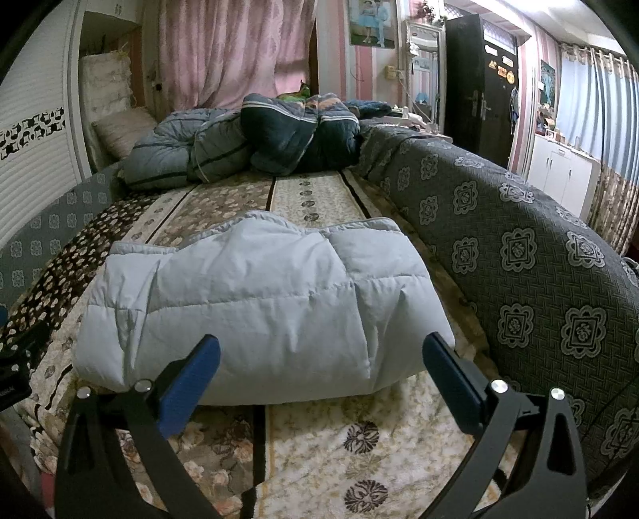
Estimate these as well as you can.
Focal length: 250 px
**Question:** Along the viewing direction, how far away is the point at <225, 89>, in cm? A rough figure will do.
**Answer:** 154 cm from the camera.

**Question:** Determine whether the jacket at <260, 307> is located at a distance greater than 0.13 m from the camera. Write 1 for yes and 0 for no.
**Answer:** 1

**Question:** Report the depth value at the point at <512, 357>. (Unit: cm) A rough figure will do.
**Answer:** Maybe 28 cm.

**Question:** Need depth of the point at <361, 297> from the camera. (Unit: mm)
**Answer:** About 284 mm from the camera.

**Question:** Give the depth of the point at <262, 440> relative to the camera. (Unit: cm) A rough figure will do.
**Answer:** 25 cm, roughly.

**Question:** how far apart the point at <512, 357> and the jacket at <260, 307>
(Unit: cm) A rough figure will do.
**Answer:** About 38 cm.

